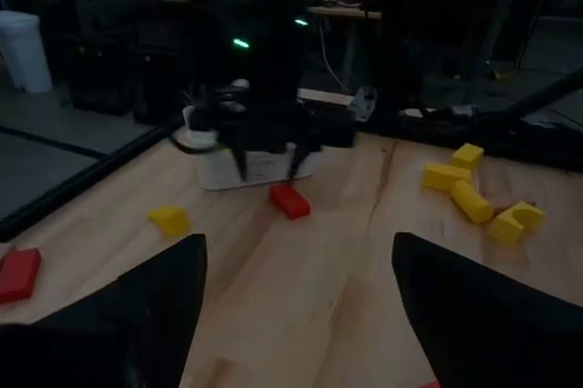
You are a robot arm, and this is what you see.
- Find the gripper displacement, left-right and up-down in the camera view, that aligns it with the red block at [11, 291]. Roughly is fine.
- Left: 10 inches and down: 6 inches
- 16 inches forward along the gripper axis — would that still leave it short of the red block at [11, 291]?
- No
